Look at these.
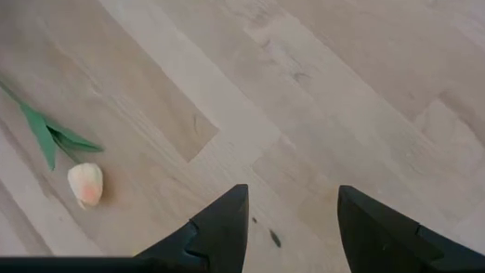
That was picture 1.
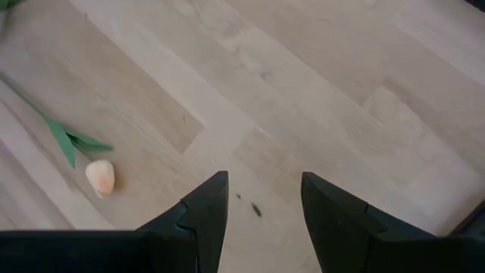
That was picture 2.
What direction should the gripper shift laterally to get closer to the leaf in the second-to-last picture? Left.
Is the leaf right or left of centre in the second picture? Left.
